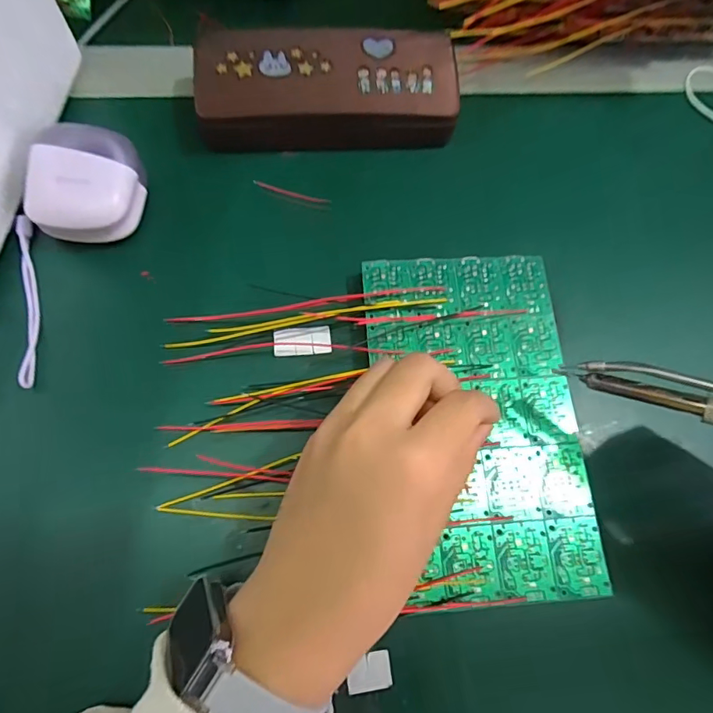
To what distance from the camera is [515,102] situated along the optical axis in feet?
1.082

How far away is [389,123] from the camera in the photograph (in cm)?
28.6

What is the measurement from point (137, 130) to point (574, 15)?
286 millimetres

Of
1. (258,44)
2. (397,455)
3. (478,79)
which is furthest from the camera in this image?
(478,79)

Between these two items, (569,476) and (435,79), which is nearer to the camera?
(569,476)

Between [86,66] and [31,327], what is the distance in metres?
0.177

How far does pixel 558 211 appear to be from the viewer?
346mm

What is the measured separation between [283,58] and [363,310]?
154mm

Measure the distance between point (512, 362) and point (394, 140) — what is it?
15.3cm

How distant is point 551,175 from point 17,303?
341 millimetres

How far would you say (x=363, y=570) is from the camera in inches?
6.96

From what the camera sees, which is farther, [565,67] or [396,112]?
[565,67]

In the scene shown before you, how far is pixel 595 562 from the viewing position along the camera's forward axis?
0.741ft

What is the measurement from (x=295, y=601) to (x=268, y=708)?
32mm

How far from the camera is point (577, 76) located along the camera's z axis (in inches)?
13.08

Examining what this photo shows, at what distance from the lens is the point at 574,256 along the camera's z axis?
35.5 cm

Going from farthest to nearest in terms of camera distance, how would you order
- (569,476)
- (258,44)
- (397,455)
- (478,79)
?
1. (478,79)
2. (258,44)
3. (569,476)
4. (397,455)

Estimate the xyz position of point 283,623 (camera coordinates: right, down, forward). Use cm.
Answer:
(-2.6, 9.5, 17.1)

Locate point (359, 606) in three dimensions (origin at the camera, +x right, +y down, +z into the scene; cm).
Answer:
(0.1, 9.2, 17.8)

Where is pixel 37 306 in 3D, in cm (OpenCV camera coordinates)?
(-17.1, -2.7, 26.0)

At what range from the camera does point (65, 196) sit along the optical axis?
0.247 m

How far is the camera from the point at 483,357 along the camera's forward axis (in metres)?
0.254

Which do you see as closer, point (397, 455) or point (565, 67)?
point (397, 455)
